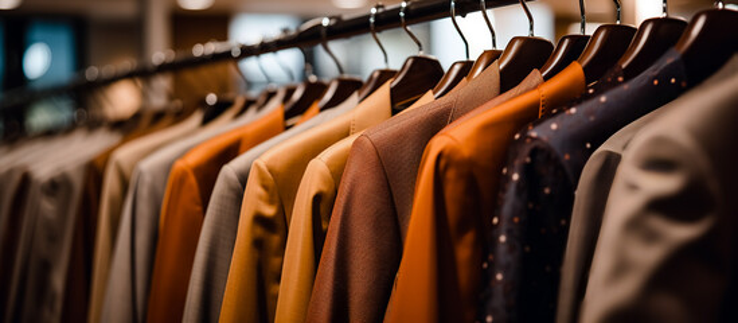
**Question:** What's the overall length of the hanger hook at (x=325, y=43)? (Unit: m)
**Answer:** About 0.095 meters.

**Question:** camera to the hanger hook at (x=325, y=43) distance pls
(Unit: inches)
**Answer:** About 64.7 inches.

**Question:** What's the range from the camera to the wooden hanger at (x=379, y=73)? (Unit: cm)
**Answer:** About 148.7 centimeters.

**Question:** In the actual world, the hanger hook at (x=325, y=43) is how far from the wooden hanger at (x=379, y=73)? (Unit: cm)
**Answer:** About 18.8 centimeters.

